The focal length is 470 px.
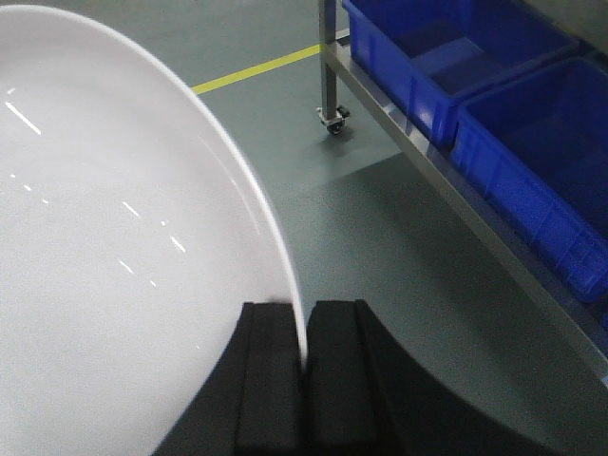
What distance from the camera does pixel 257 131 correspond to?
5.677 ft

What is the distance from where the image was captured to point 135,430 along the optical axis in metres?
0.162

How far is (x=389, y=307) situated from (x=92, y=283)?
1180 mm

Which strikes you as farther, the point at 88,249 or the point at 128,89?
the point at 88,249

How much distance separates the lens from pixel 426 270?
1340mm

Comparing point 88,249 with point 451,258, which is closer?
point 88,249

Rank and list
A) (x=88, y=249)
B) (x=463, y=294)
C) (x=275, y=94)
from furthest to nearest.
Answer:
(x=275, y=94) > (x=463, y=294) > (x=88, y=249)

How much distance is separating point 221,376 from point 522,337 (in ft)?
4.227

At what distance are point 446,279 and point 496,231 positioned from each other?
0.415 metres

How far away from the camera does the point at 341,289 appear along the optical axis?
1.322 m

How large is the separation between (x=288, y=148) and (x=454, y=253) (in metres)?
0.672

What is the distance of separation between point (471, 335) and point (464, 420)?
1253 millimetres

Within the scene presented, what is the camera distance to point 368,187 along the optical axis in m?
1.536

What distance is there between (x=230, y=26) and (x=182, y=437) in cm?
230.1

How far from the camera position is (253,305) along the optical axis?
120 mm

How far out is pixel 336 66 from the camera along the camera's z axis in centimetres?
135.0

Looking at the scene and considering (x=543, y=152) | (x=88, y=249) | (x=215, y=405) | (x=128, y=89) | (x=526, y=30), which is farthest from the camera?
(x=526, y=30)

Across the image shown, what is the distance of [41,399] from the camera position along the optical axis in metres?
0.165

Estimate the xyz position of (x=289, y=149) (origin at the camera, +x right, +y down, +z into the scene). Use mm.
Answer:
(-47, -221, 1663)

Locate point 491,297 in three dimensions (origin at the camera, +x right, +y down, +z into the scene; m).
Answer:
(0.511, 0.234, 1.276)

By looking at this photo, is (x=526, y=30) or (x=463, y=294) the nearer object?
(x=526, y=30)

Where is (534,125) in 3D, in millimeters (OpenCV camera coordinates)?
(539, -200, 1099)

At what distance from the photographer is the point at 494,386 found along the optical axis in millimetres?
1141
